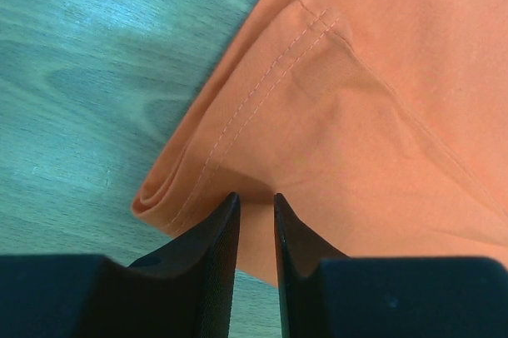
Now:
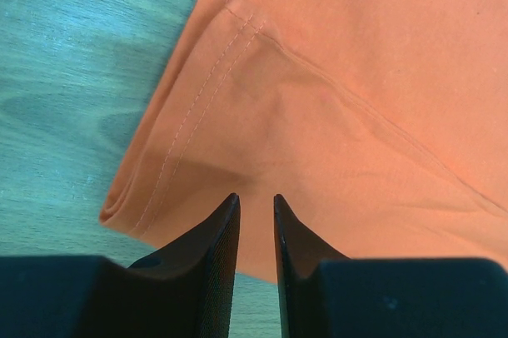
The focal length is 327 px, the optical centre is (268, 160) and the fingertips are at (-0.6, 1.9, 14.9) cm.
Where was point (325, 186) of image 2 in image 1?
[368, 201]
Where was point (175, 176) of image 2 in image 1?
[216, 173]
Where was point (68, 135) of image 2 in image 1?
[111, 116]
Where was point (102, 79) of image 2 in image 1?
[154, 60]
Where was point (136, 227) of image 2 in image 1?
[171, 223]
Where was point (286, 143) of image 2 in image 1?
[335, 152]
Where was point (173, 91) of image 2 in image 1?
[229, 82]
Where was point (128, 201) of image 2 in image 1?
[169, 195]
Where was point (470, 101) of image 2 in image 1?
out of view
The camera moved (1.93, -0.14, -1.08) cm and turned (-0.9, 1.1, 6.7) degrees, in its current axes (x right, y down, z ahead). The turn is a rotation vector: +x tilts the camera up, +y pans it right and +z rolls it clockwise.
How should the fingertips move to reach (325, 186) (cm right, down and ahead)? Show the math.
In image 1: (368, 201)
Lens distortion: small
With the camera's turn undone = (368, 201) rotated by (0.9, -1.1, -6.7) degrees = (365, 184)
Disparity in x = 365 - 325 = 40 px
Pixels from centre = 365 - 268 = 97 px
Depth = (focal length * move right - pixels from centre * move ahead) / disparity = (327 * 1.93 - 97 * (-1.08)) / 40 = (631.11 - (-104.76)) / 40 = 735.87 / 40 = 18.4 cm
Right of the camera = (x - centre x) * depth / focal length = (325 - 268) * 18.4 / 327 = 3.2 cm
Down from the camera = (y - centre y) * depth / focal length = (186 - 160) * 18.4 / 327 = 1.5 cm
From the fingertips = (right, down, depth) - fingertips = (3.2, 1.5, 18.4) - (-0.6, 1.9, 14.9) = (3.8, -0.4, 3.5) cm
Between the fingers? no
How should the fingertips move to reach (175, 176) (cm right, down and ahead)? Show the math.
In image 1: (216, 173)
Lens distortion: small
With the camera's turn undone = (216, 173) rotated by (0.9, -1.1, -6.7) degrees = (211, 174)
Disparity in x = 211 - 175 = 36 px
Pixels from centre = 211 - 268 = -57 px
Depth = (focal length * move right - pixels from centre * move ahead) / disparity = (327 * 1.93 - (-57) * (-1.08)) / 36 = (631.11 - 61.56) / 36 = 569.55 / 36 = 15.8 cm
Right of the camera = (x - centre x) * depth / focal length = (175 - 268) * 15.8 / 327 = -4.5 cm
Down from the camera = (y - centre y) * depth / focal length = (176 - 160) * 15.8 / 327 = 0.8 cm
From the fingertips = (right, down, depth) - fingertips = (-4.5, 0.8, 15.8) - (-0.6, 1.9, 14.9) = (-3.9, -1.1, 0.9) cm
Between the fingers? maybe
